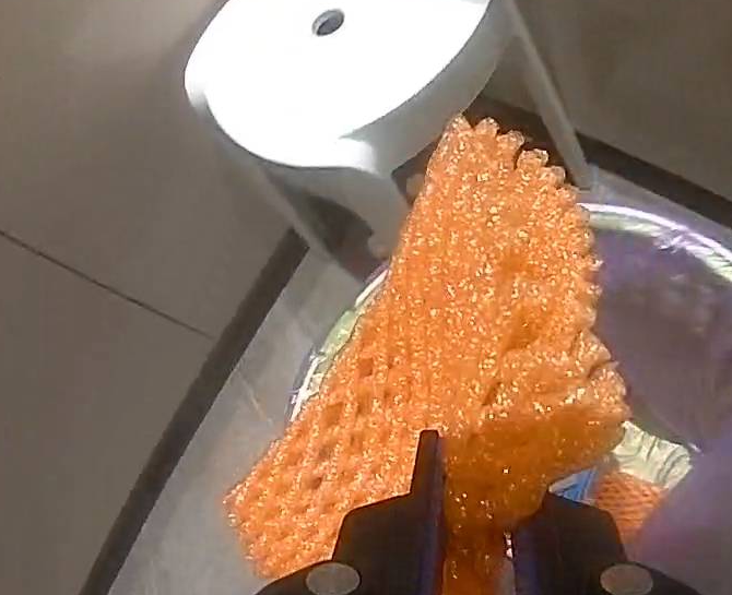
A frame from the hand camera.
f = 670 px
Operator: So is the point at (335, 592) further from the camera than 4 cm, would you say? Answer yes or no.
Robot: Yes.
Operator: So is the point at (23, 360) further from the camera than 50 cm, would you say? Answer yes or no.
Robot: Yes.
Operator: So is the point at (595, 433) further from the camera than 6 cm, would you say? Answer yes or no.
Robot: Yes.
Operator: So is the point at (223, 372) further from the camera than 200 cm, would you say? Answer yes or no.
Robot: No.
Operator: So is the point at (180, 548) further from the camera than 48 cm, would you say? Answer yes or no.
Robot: Yes.
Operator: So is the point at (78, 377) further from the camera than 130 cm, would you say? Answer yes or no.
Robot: No.
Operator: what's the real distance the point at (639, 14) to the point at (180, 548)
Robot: 94.8 cm.
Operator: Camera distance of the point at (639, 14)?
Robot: 53.5 cm.
